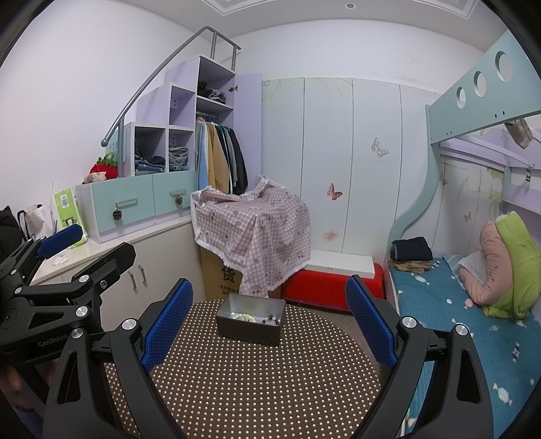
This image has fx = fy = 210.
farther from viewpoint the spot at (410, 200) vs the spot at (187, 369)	the spot at (410, 200)
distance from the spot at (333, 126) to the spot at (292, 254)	1.04 metres
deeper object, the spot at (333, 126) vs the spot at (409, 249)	the spot at (333, 126)
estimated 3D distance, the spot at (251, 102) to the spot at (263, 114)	0.16 metres
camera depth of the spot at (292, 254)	1.47 metres
